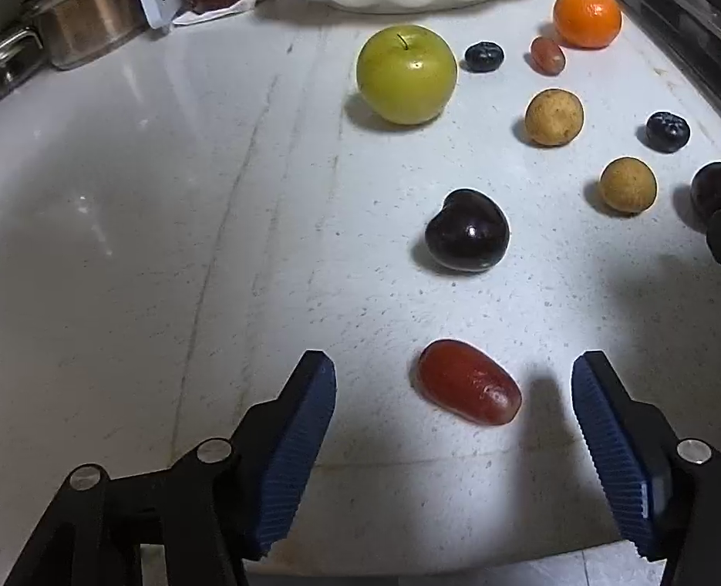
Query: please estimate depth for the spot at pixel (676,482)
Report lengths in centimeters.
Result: ~6.2cm
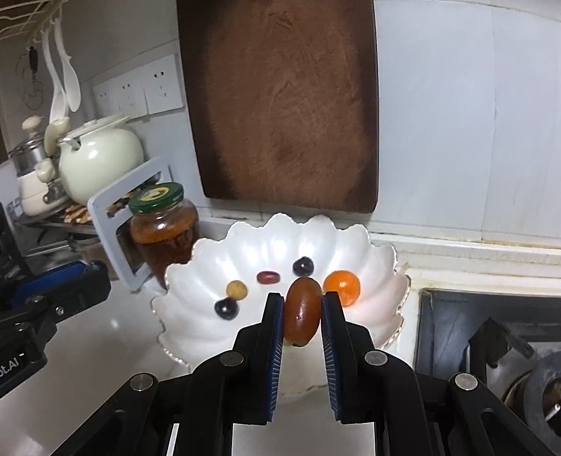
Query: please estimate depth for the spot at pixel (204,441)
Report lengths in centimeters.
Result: ~5.1cm
